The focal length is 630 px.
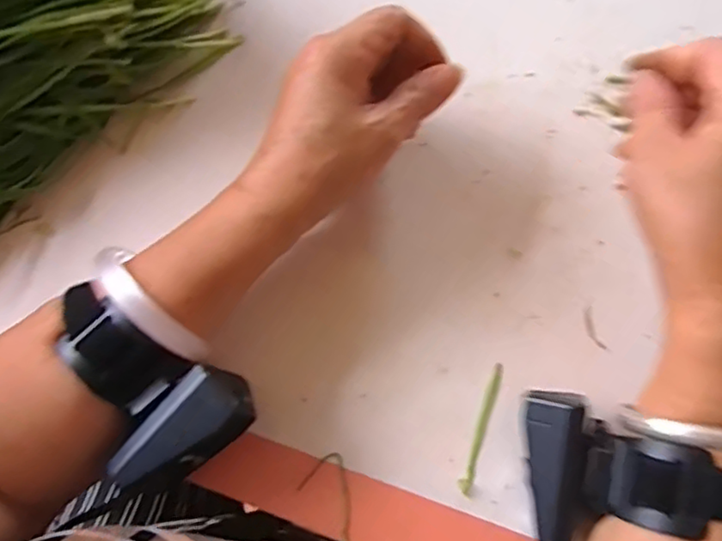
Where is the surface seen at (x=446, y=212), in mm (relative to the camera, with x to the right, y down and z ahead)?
(49, -33, 364)

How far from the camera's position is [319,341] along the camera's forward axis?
341 millimetres

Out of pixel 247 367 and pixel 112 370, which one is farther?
pixel 247 367

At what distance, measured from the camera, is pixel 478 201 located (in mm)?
369

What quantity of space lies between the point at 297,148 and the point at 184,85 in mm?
135

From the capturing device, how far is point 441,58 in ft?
1.055

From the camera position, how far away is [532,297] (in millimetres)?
353

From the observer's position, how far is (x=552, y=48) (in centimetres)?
40.0

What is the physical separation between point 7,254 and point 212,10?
19.0 cm

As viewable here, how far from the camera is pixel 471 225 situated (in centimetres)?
36.5

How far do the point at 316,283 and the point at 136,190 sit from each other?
0.413ft

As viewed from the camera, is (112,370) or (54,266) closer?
(112,370)

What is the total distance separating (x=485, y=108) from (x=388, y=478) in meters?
0.222

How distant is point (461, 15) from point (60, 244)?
28.4 cm

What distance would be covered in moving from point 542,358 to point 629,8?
228mm

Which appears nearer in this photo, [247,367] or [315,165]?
[315,165]

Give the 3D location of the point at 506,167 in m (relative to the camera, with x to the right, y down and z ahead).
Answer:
(0.085, -0.061, 0.375)

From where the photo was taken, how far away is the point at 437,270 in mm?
354

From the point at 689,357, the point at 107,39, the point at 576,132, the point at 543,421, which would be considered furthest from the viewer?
the point at 576,132

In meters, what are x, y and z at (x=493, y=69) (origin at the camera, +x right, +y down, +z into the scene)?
(0.082, -0.124, 0.396)

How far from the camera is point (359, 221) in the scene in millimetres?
350

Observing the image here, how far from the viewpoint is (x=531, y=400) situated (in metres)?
0.306

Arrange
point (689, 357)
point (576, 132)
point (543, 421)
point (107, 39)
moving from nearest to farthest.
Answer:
point (689, 357) < point (543, 421) < point (107, 39) < point (576, 132)
